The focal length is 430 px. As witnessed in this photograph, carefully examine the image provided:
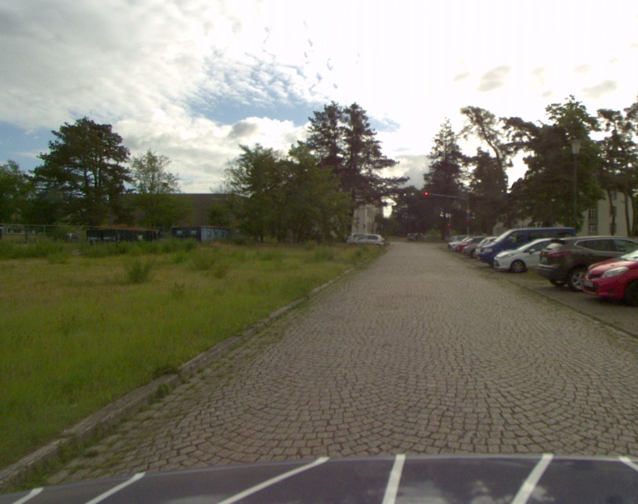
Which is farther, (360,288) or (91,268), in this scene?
(91,268)

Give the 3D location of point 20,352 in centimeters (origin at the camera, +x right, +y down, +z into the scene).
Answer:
(-342, 118, 604)

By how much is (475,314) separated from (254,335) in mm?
4445

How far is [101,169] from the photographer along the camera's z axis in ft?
234

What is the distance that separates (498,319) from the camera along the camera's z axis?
808cm

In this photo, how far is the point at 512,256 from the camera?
17.4m

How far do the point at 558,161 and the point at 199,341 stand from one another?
42746 millimetres

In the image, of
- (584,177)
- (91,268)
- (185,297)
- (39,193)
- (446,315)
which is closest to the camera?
(446,315)

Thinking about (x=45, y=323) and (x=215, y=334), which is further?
(x=45, y=323)

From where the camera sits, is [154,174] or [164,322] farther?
[154,174]

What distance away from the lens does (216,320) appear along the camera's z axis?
25.0 ft

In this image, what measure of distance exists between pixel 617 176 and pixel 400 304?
74944 mm

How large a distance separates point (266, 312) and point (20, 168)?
82865mm

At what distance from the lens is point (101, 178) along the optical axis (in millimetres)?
71802

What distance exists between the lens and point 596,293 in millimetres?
9154

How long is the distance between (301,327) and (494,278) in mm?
10604

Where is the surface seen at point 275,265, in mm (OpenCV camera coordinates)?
(-1638, 559, 19921)

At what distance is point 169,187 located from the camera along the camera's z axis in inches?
2975

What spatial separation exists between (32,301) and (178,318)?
429 centimetres

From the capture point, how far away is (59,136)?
237 feet

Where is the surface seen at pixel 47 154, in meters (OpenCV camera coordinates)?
(-37.56, -14.18, 70.90)

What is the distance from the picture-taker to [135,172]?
73234 mm

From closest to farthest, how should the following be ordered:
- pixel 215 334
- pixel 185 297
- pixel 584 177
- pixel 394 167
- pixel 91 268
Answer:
pixel 215 334 → pixel 185 297 → pixel 91 268 → pixel 584 177 → pixel 394 167
